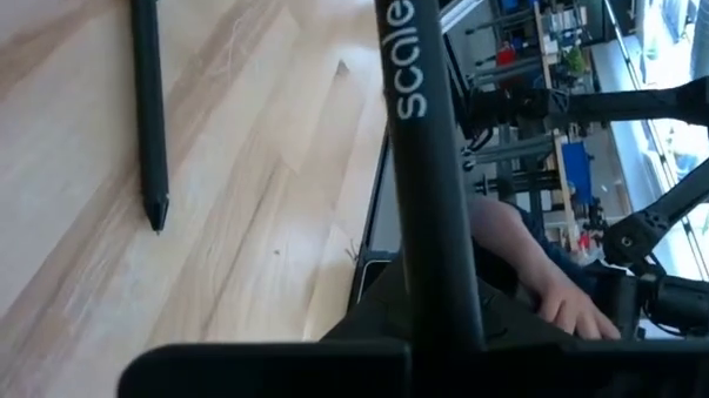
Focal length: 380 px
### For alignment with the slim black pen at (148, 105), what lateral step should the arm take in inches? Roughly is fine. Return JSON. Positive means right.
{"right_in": -4}

